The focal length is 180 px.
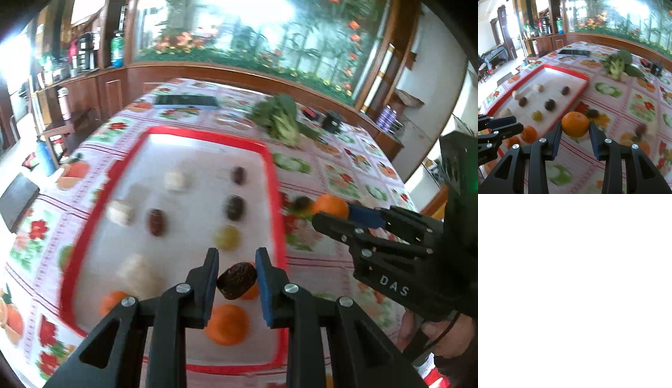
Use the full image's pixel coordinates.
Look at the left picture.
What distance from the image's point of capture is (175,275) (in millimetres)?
157

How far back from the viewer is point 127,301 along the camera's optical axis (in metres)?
0.063

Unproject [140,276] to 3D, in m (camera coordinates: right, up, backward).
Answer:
(-0.074, -0.054, -0.121)

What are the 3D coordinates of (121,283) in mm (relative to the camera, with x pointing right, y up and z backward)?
(-108, -73, -137)

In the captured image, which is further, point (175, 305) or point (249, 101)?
point (249, 101)

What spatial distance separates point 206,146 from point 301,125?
27.6 centimetres

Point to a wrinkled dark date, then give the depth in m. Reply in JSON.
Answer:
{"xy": [236, 280], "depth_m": 0.105}

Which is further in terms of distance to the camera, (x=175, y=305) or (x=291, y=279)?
(x=291, y=279)

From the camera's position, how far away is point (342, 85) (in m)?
1.005

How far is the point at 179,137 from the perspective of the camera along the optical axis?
0.271 metres

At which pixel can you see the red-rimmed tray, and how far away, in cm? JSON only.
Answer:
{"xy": [270, 167], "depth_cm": 24.6}

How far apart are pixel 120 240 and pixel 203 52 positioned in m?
1.279

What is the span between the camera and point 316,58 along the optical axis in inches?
35.83

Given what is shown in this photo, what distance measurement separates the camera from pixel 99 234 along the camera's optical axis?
0.516 feet

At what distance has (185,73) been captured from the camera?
0.941 metres

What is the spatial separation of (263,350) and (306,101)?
1375 millimetres

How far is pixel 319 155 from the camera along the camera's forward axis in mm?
359

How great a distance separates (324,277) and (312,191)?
0.142 meters

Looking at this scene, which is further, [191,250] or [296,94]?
[296,94]
